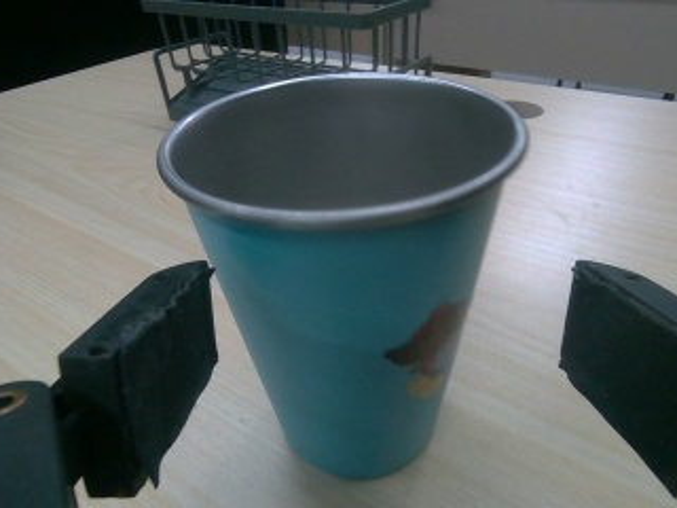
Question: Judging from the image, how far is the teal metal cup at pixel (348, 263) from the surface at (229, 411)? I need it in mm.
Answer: 121

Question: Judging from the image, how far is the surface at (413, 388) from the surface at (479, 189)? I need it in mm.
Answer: 63

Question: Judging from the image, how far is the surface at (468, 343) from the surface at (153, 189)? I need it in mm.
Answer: 247

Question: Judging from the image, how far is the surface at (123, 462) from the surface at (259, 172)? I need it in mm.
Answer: 93

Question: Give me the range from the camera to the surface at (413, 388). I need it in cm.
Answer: 12.5

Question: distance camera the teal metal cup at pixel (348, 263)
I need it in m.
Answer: 0.088

